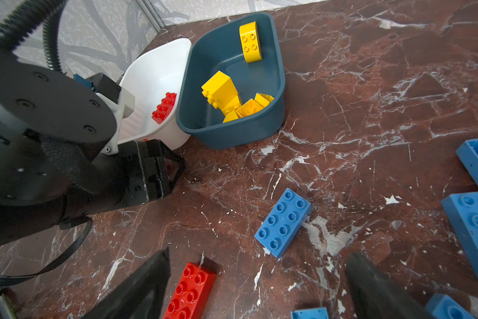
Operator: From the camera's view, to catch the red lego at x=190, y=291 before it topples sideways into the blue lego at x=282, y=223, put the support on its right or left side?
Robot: right
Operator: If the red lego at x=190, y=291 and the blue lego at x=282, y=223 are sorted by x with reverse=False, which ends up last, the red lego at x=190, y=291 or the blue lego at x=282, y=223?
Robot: the blue lego
